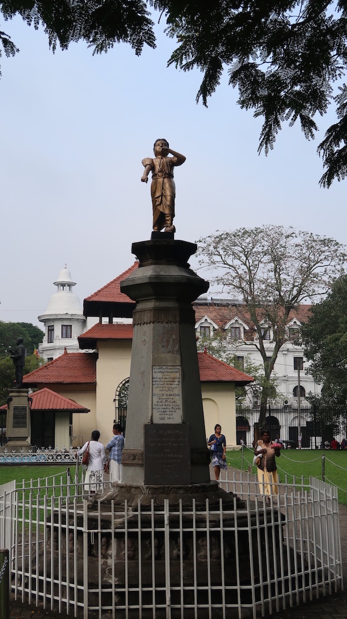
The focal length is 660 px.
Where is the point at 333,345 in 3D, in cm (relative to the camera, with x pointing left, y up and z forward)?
(-1068, -242, 4366)

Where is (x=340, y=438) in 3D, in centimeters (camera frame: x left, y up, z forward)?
(-1364, -1049, 5353)

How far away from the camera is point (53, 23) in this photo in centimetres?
436

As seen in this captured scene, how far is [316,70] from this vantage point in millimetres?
4891

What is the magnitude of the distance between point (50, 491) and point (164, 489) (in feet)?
28.6

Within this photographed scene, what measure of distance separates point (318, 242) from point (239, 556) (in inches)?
1437

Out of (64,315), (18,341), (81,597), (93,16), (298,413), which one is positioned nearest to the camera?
(93,16)

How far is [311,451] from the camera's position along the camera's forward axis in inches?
1535

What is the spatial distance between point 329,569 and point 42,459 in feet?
67.3

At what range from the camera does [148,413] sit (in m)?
7.96

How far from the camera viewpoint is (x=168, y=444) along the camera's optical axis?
7.81 meters

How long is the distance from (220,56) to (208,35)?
0.33 meters

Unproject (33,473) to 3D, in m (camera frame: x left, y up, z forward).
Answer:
(4.54, -5.32, 21.33)

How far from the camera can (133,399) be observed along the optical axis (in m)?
8.27

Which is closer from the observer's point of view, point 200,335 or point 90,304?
point 90,304

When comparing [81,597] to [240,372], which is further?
[240,372]

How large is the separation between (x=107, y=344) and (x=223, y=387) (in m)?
7.18

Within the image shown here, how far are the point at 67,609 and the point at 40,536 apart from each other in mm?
4421

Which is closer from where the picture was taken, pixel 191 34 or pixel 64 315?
pixel 191 34

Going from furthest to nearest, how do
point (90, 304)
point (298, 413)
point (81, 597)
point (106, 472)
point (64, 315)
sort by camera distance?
point (64, 315), point (298, 413), point (90, 304), point (106, 472), point (81, 597)

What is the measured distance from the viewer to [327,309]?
4800 cm

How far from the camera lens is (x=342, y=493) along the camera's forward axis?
651 inches

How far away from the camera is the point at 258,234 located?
42031 mm
